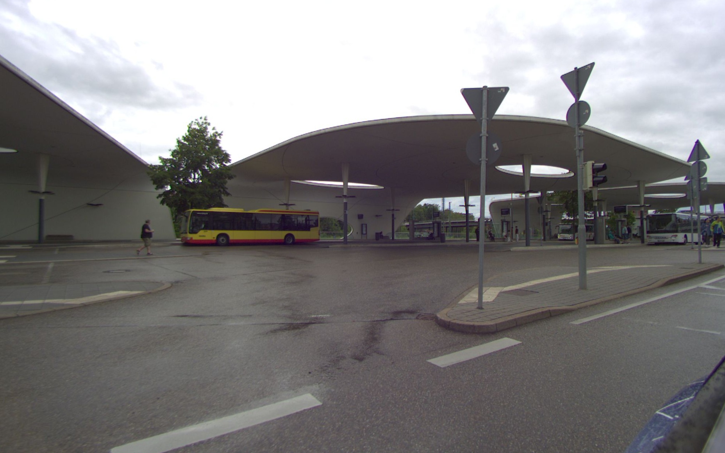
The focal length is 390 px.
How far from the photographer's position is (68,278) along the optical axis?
1076 cm

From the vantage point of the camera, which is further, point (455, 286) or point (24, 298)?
point (455, 286)

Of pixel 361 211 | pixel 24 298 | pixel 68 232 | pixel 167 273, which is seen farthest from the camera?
pixel 361 211

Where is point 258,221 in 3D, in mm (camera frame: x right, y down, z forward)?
(-9593, -461, 35751)

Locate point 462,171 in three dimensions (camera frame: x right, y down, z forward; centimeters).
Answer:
(958, -509, 3719)

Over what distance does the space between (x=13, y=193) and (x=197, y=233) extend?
19852mm

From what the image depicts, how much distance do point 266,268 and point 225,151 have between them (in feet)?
81.1

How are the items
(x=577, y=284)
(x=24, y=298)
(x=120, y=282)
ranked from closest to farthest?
(x=24, y=298)
(x=577, y=284)
(x=120, y=282)

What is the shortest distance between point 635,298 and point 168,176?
31901 millimetres

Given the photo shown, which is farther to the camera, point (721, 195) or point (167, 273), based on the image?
point (721, 195)

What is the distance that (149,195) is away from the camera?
41.4 metres

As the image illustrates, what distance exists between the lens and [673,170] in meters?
39.1

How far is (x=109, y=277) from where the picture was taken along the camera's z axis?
35.7 feet

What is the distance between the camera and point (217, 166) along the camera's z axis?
1394 inches

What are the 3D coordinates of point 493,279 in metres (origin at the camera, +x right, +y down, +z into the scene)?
(3.43, 1.35, 10.25)

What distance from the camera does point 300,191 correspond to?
170 ft

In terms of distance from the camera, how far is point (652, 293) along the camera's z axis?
27.5 feet

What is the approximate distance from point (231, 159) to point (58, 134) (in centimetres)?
1294

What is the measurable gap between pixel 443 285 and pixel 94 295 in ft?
25.3

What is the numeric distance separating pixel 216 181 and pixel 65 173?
54.3 feet

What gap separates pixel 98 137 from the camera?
83.6ft

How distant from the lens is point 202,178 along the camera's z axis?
32.5 m

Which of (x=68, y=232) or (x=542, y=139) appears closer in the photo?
(x=542, y=139)
